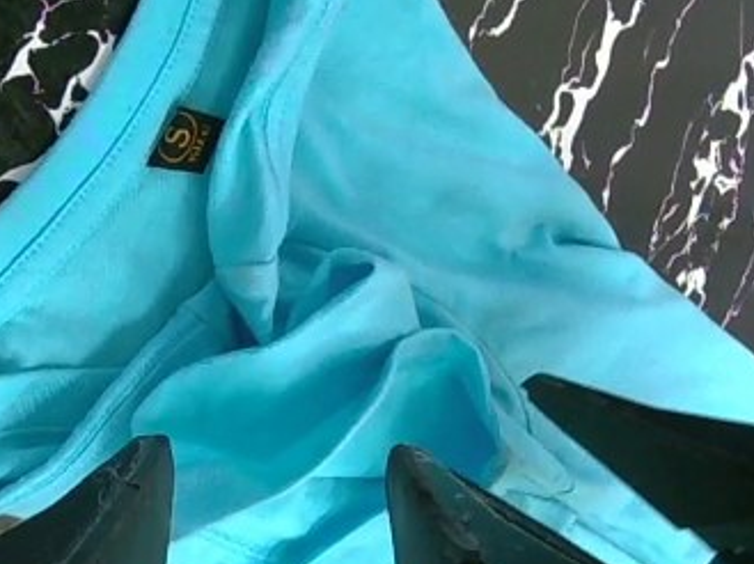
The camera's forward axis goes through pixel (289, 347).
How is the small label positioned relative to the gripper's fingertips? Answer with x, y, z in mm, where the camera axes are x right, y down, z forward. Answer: -23, -74, 81
